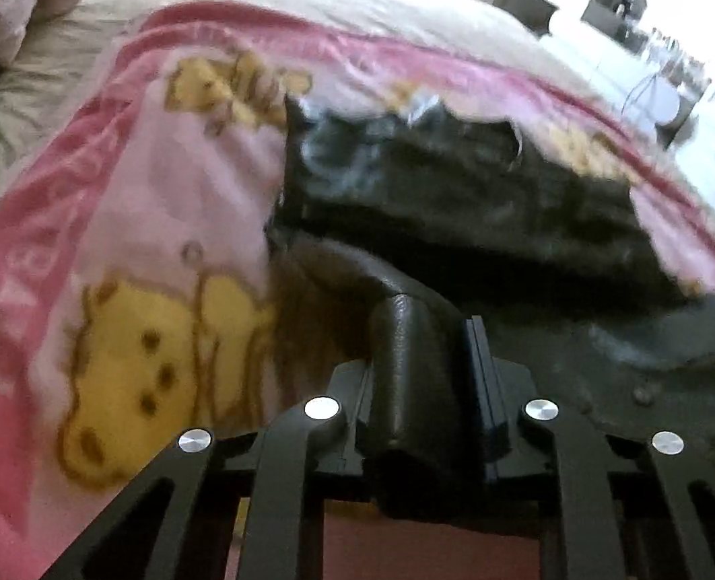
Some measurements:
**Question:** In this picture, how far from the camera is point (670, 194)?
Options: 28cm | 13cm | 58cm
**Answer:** 58cm

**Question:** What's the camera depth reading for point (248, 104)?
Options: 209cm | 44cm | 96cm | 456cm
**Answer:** 44cm

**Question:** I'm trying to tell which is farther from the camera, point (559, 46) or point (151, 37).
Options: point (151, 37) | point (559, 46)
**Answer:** point (559, 46)

